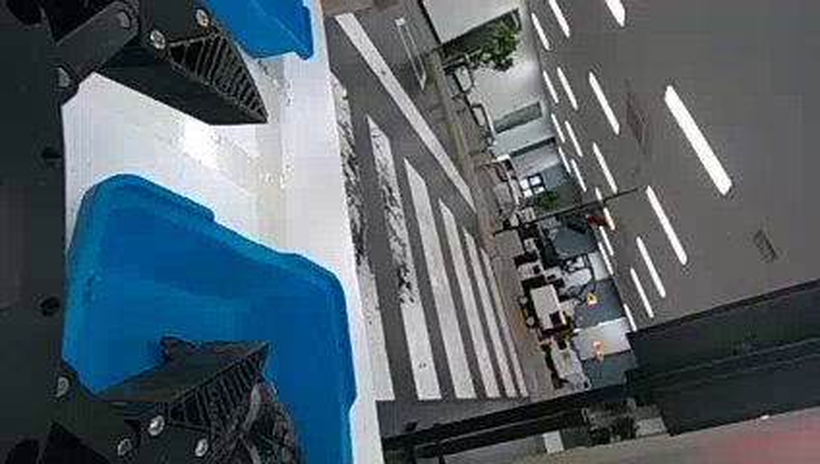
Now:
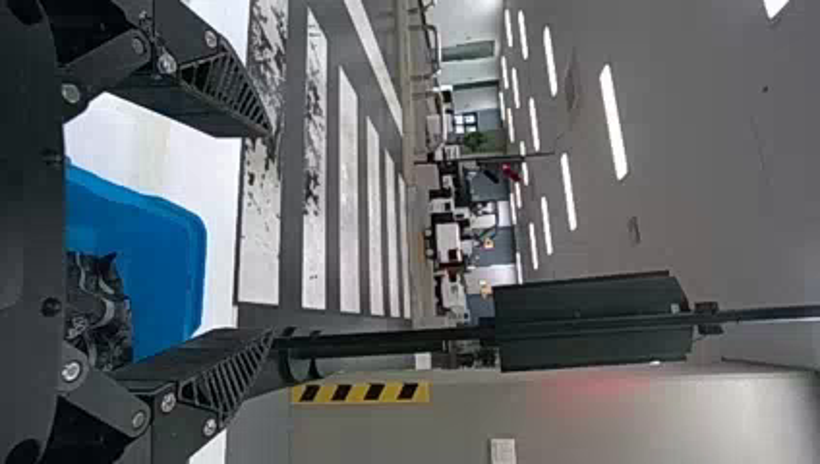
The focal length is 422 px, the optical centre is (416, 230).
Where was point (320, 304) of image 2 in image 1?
[435, 394]
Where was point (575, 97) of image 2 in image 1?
[642, 127]
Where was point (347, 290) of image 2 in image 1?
[458, 375]
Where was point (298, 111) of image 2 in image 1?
[377, 205]
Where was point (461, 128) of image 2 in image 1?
[528, 191]
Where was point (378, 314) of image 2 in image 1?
[494, 396]
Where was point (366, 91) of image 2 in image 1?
[432, 175]
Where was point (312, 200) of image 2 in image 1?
[405, 287]
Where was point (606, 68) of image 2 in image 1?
[669, 89]
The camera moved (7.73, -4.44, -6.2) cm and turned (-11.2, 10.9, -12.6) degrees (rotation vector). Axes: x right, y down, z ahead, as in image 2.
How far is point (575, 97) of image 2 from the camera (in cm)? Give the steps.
Same point in image 1: (642, 127)
Lens distortion: small
Without the rotation = (642, 127) rotated by (11.2, -10.9, 12.6) degrees = (582, 91)
Shift in x = 582 - 575 = 7 px, too small to triangulate
Depth ≈ 610.0 cm
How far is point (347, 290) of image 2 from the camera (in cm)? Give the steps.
Same point in image 1: (458, 375)
Lens distortion: small
Without the rotation = (458, 375) rotated by (11.2, -10.9, 12.6) degrees = (355, 285)
Shift in x = 355 - 347 = 8 px, too small to triangulate
Depth ≈ 353.6 cm
